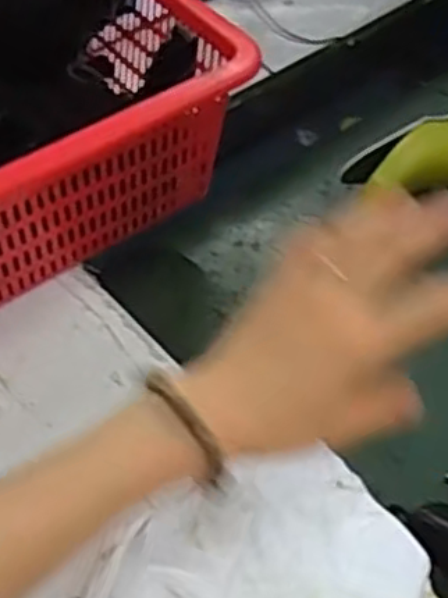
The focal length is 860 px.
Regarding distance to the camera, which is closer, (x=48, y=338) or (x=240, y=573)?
(x=240, y=573)

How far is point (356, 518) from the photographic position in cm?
52.0

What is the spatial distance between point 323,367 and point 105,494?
0.12 metres

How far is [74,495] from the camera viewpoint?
38.8 centimetres

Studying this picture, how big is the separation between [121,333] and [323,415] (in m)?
0.25

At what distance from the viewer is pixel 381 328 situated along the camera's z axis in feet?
1.42

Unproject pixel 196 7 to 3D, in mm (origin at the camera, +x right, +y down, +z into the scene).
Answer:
(-20, -214, 639)

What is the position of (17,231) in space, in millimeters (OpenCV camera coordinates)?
(-143, -47, 607)

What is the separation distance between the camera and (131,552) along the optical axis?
1.685 ft

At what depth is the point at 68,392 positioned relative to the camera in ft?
1.99

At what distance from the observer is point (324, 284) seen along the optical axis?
0.44 m

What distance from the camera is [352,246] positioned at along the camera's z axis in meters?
0.45

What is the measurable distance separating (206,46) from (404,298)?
277mm

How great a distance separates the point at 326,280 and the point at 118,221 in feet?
0.90

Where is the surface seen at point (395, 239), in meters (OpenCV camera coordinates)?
(0.089, -0.031, 0.446)

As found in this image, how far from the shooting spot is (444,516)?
1.796 feet

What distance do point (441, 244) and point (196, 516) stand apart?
222 millimetres

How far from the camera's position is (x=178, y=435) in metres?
0.41

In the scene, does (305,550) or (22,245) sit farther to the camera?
(22,245)

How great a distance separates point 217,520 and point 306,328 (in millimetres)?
159
